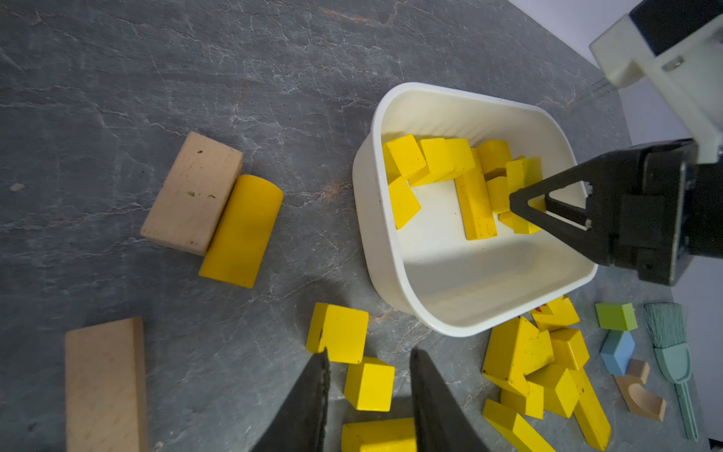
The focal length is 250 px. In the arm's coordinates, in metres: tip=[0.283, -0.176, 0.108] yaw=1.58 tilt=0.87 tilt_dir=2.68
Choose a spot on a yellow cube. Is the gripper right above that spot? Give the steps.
Yellow cube: at (337, 332)
Where the gripper would land: (301, 337)
Error right in the picture: about 0.014 m
Error up in the picture: about 0.005 m
Picture right, in the arm's axes = (cos(yaw), sin(yaw)) = (cos(1.58), sin(1.58)) = (-0.009, 1.000)
Picture up, in the arm's axes = (-sin(yaw), cos(yaw)) = (-1.000, -0.009)
Move = error right * picture right + error up * picture up = 0.014 * (-0.009, 1.000) + 0.005 * (-1.000, -0.009) = (-0.005, 0.014) m
New position = tip + move = (0.283, -0.176) + (-0.005, 0.014) = (0.278, -0.162) m
Distance to move = sqrt((-0.005)^2 + 0.014^2) = 0.015 m
Lined up (within 0.02 m)? 0.015 < 0.02, so yes
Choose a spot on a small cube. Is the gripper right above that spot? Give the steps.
Small cube: at (616, 316)
Where the gripper would land: (301, 337)
Error right in the picture: about 0.397 m
Error up in the picture: about 0.001 m
Picture right, in the arm's axes = (cos(yaw), sin(yaw)) = (cos(1.58), sin(1.58)) = (-0.009, 1.000)
Picture up, in the arm's axes = (-sin(yaw), cos(yaw)) = (-1.000, -0.009)
Move = error right * picture right + error up * picture up = 0.397 * (-0.009, 1.000) + 0.001 * (-1.000, -0.009) = (-0.005, 0.397) m
New position = tip + move = (0.283, -0.176) + (-0.005, 0.397) = (0.278, 0.221) m
Distance to move = sqrt((-0.005)^2 + 0.397^2) = 0.397 m
Lined up (within 0.02 m)? 0.397 >= 0.02, so no
